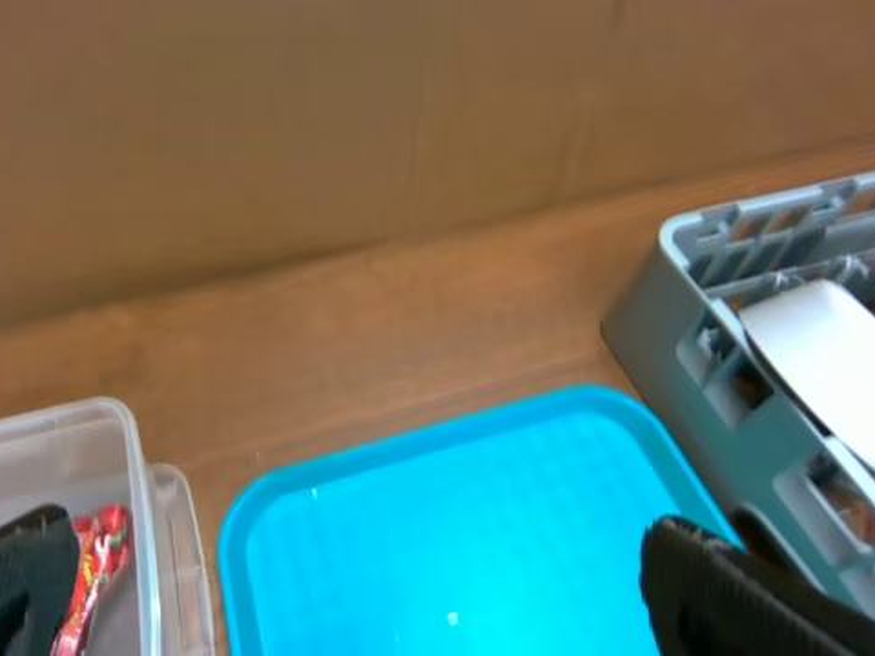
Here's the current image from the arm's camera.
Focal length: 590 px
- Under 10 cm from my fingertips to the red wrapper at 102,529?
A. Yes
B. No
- B
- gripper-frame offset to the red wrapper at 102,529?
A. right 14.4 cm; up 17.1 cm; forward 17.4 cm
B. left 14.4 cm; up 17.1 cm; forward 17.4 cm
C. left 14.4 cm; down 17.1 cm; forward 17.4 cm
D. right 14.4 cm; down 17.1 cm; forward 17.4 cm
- C
